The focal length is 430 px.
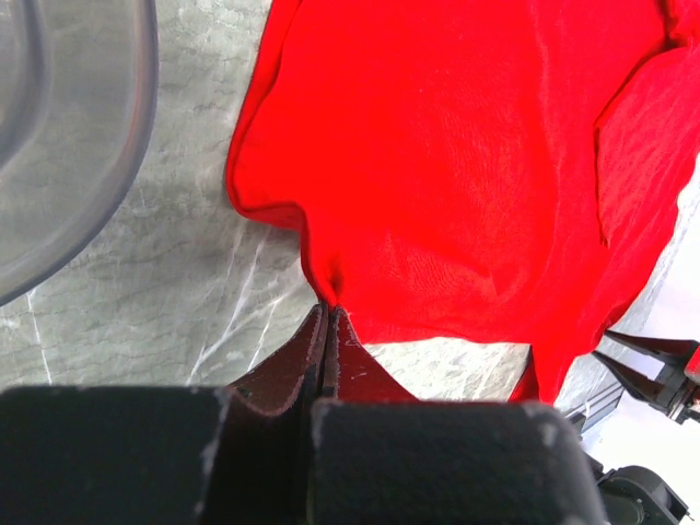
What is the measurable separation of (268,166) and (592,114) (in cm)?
28.5

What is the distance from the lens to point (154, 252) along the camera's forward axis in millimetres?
167

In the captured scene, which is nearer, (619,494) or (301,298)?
(301,298)

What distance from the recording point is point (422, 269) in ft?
0.834

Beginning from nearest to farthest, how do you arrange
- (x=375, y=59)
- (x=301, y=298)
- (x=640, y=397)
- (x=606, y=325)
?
(x=375, y=59), (x=301, y=298), (x=640, y=397), (x=606, y=325)

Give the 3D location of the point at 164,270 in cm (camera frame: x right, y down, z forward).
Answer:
(-7.4, 0.2, 17.3)

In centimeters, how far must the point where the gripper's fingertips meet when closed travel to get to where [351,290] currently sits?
6.0

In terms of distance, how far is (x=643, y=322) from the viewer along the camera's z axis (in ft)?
2.308

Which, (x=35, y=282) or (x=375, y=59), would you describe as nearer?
(x=35, y=282)

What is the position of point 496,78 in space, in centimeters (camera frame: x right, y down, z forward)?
(8.7, -11.0, 25.0)

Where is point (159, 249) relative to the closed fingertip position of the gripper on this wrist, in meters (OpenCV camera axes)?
(-0.069, -0.024, 0.019)

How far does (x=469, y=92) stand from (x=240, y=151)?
14.2 cm

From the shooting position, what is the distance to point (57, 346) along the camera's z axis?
6.21 inches

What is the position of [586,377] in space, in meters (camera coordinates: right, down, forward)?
(0.340, 0.161, 0.605)

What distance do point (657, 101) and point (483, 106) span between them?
266 mm

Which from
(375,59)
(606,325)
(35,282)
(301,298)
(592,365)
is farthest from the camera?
(592,365)

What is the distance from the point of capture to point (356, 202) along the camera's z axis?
0.216 m

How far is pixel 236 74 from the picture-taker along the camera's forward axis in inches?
6.39

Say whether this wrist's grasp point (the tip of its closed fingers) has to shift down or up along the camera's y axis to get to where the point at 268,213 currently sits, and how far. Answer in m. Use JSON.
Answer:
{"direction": "up", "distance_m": 0.039}

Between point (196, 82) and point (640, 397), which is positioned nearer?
point (196, 82)

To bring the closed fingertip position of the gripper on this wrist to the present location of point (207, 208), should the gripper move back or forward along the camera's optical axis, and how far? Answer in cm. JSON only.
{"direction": "forward", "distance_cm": 2.5}

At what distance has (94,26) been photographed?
131 millimetres

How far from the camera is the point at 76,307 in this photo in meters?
0.157

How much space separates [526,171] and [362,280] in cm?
16.6

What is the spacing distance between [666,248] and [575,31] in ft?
1.591

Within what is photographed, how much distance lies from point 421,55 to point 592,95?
19.1cm

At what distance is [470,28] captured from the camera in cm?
22.6
